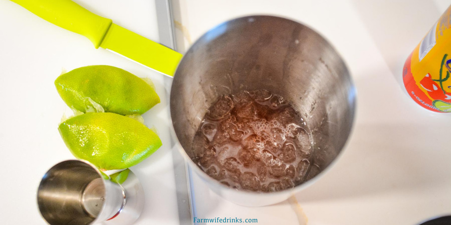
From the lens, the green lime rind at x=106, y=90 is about 8.3 in away.
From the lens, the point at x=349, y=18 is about 10.2 in away.
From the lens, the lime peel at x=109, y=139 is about 7.8 in away.
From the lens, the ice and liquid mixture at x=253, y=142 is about 8.7 in away.
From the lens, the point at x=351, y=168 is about 8.8 in away.
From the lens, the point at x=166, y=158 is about 9.0 in away.
